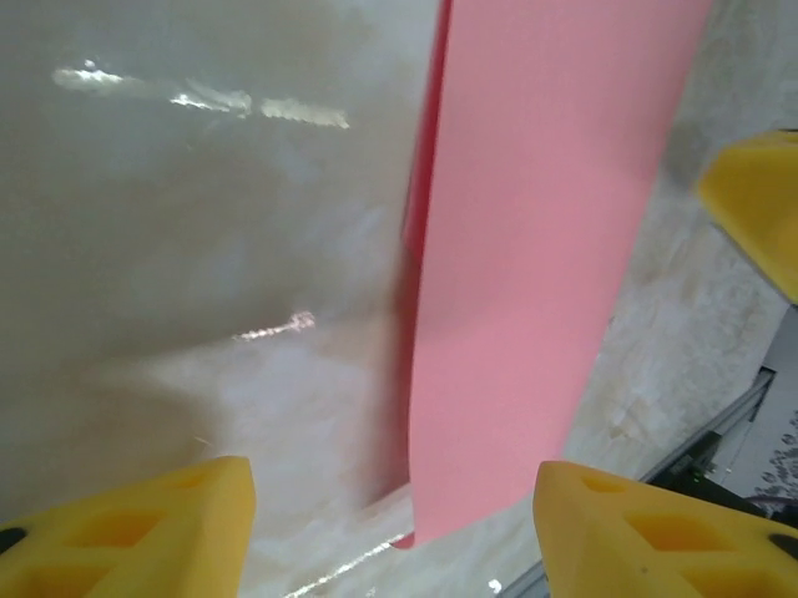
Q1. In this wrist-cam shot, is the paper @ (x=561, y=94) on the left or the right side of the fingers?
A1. right

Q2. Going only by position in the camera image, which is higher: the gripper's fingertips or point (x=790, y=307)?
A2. point (x=790, y=307)

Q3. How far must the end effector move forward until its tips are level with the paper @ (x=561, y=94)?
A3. ~7 cm

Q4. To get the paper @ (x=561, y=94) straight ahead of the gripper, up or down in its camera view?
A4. up

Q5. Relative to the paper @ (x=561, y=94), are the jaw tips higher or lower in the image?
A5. lower

